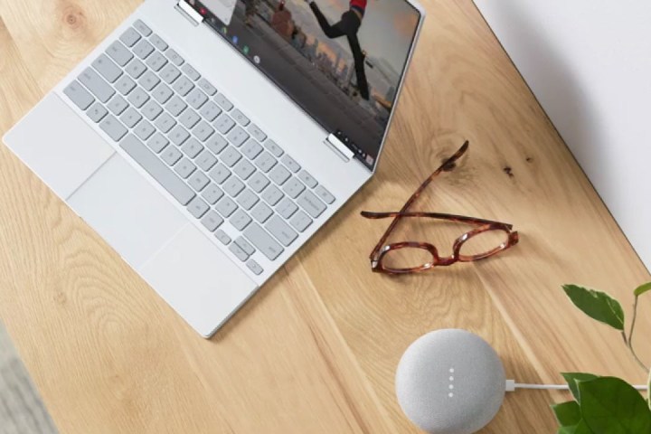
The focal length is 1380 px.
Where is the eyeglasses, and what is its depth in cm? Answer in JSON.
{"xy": [429, 251], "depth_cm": 128.6}
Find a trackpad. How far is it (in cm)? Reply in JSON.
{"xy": [127, 211], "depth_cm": 130.8}
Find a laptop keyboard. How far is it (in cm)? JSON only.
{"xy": [199, 147], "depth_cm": 131.4}
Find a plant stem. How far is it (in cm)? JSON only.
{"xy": [630, 336], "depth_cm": 114.7}
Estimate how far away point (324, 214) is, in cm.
128.9
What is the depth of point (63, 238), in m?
1.314
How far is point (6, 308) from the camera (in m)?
1.296
